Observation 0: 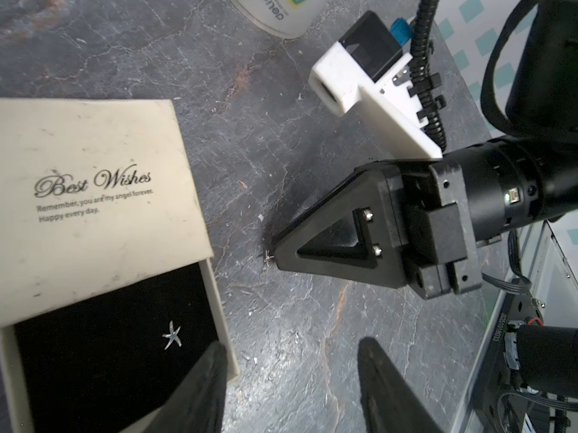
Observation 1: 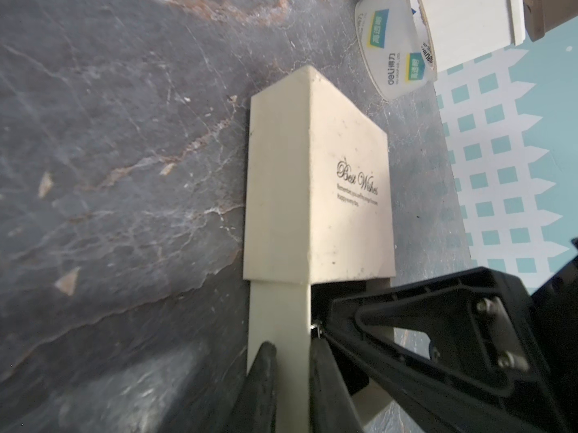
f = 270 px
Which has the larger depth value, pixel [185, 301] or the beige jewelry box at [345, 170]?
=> the beige jewelry box at [345, 170]
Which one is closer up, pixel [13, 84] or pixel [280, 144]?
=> pixel [13, 84]
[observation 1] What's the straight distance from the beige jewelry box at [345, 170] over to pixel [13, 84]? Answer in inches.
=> 4.4 inches
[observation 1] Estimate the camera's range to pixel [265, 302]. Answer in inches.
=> 4.3 inches
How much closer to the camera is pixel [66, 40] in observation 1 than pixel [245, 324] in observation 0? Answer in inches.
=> 3.7 inches
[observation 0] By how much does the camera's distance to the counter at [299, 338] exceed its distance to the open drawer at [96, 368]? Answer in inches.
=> 2.9 inches
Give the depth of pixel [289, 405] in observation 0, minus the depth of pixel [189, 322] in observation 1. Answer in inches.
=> 3.1 inches
